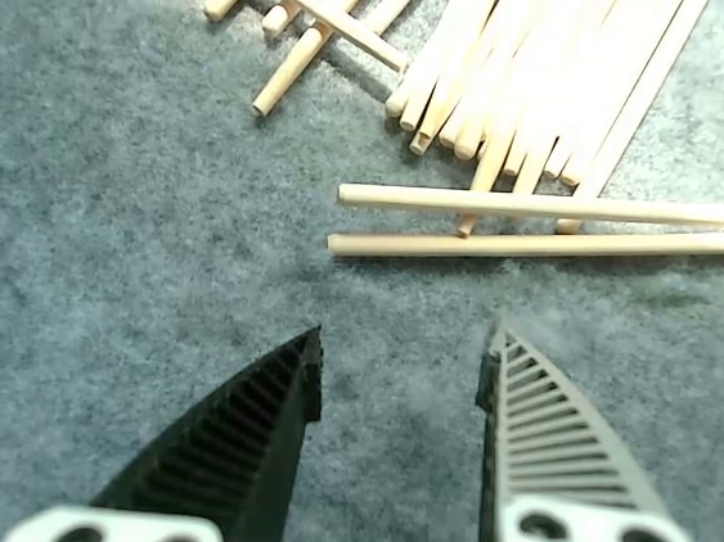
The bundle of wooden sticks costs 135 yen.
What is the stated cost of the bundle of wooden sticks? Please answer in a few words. 135 yen
distance from camera to the chopsticks at pixel (548, 244) (mm)? Reply in plain English. Maybe 183 mm.
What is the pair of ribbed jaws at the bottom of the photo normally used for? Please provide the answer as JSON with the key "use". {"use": "gripping and picking up objects"}
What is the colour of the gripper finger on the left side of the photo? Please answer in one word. Black
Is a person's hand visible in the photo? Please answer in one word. No
Which of the two, the surface at (17, 95) or the surface at (556, 451), is further from the camera? Reply in plain English. The surface at (17, 95) lies farther out.
